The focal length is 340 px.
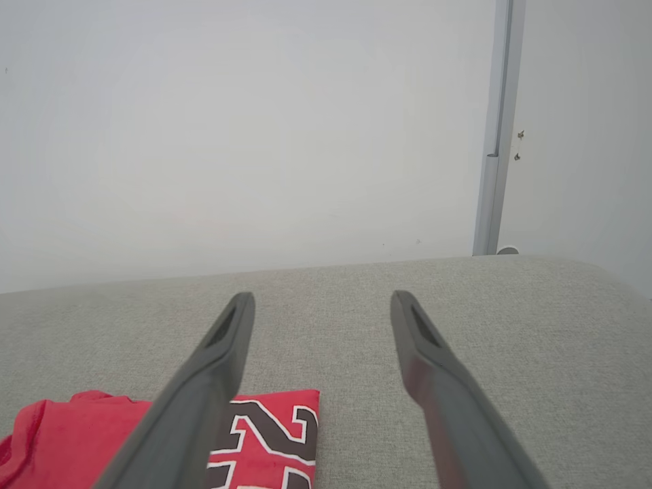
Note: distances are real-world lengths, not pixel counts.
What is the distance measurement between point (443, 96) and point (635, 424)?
47.1 centimetres

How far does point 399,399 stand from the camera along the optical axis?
0.888 ft

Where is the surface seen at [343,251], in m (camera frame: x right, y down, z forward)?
(0.036, 0.014, 0.673)

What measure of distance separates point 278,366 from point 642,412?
285 millimetres

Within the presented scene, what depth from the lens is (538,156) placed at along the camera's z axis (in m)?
0.57

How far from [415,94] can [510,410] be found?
1.505ft

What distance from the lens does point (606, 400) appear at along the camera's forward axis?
0.26 metres

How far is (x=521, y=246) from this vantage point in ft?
2.14

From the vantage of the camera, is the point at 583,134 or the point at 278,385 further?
the point at 583,134

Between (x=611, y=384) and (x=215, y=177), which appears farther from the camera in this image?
(x=215, y=177)

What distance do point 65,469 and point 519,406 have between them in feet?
1.05

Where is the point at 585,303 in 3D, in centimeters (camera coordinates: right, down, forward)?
(28.2, 6.4, 36.9)

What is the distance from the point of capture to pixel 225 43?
50.9 cm

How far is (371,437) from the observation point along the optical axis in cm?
24.6

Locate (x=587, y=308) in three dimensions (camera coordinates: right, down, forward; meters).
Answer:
(0.277, 0.068, 0.360)

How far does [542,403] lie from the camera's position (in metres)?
0.26

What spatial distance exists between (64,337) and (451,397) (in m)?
0.47

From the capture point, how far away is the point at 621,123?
0.54m

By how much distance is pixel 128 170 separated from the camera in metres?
0.61

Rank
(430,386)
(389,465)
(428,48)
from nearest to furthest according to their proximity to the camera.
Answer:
1. (430,386)
2. (389,465)
3. (428,48)

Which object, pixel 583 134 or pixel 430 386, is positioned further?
pixel 583 134

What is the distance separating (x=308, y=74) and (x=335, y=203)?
0.727 ft

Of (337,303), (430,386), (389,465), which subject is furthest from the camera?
(337,303)
